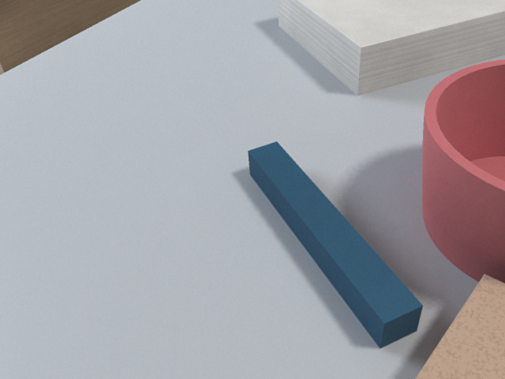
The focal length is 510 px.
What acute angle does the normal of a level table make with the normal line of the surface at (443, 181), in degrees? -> 84
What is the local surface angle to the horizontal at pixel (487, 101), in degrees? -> 83
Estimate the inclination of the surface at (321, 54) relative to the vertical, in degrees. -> 0
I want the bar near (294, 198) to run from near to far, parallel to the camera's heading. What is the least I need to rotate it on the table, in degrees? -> 21
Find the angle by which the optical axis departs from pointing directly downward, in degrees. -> 50
